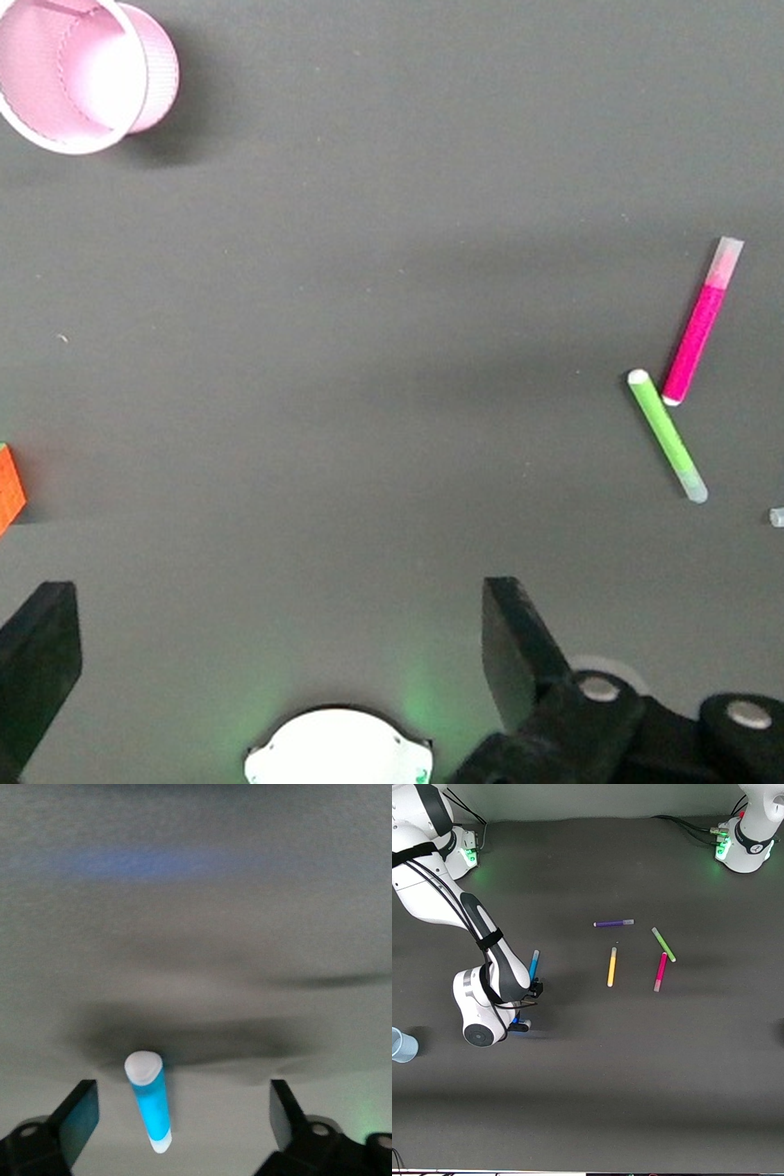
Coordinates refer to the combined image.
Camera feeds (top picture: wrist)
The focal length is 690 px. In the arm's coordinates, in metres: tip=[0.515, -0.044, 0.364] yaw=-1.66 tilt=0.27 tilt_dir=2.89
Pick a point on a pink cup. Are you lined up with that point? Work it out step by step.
Pink cup: at (80, 63)
Where the gripper would land: (332, 273)
Gap right in the picture ≈ -0.168 m
Gap up in the picture ≈ 0.148 m
Picture right, in the arm's axes = (cos(yaw), sin(yaw)) = (cos(-1.66), sin(-1.66)) = (-0.089, -0.996)
Picture up, in the arm's axes = (-sin(yaw), cos(yaw)) = (0.996, -0.089)
Move = gap right * picture right + gap up * picture up = -0.168 * (-0.089, -0.996) + 0.148 * (0.996, -0.089) = (0.162, 0.154) m
Goal = tip + move = (0.515, -0.044) + (0.162, 0.154) = (0.677, 0.110) m
Length of the move = sqrt(0.162^2 + 0.154^2) = 0.224 m
Lined up (within 0.02 m)? 0.224 >= 0.02, so no
